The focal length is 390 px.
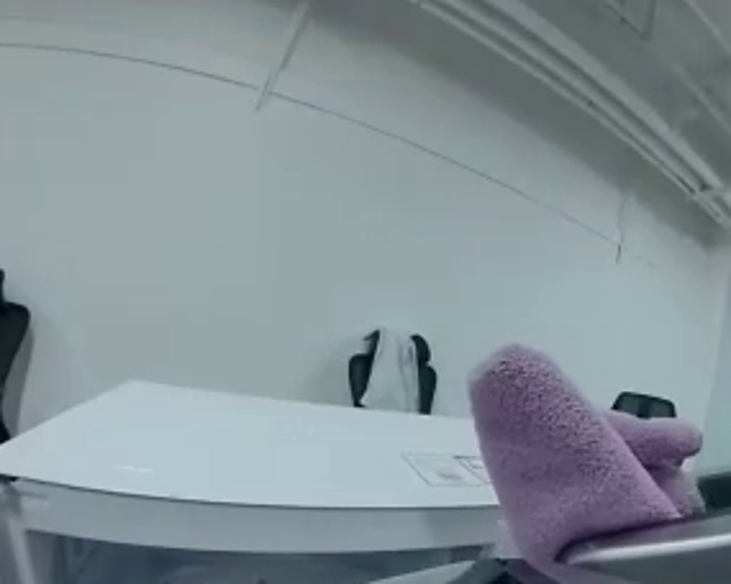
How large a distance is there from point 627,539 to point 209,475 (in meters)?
0.21

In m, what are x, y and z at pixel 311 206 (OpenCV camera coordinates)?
(-0.263, -0.412, 1.965)

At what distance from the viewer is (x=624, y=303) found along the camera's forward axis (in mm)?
2514

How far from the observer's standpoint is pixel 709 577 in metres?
0.06

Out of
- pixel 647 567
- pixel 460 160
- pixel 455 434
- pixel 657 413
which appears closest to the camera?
pixel 647 567

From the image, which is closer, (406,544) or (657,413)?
(406,544)

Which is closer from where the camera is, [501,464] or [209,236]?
[501,464]

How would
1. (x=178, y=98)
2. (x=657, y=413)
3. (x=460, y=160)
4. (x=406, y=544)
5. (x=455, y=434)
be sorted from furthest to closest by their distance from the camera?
(x=460, y=160) > (x=178, y=98) > (x=657, y=413) > (x=455, y=434) > (x=406, y=544)

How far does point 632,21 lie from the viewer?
1.83 meters

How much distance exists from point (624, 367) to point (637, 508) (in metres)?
3.07

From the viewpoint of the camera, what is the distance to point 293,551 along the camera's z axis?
18.4 centimetres

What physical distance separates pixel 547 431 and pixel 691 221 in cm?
411.6

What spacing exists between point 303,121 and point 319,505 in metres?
2.05

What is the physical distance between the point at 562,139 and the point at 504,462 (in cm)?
288.8

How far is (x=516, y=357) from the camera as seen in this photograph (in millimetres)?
104

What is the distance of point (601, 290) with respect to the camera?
2447 millimetres

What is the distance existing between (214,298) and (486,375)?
6.074 ft

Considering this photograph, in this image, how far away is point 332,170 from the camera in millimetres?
2007

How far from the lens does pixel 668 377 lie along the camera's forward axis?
2.65m

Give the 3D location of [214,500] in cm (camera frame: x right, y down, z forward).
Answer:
(-8.0, 9.7, 17.9)

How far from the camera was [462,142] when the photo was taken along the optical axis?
2.21 metres

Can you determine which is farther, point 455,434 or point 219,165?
point 219,165

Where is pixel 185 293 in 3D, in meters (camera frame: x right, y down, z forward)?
(-0.799, -0.012, 1.790)
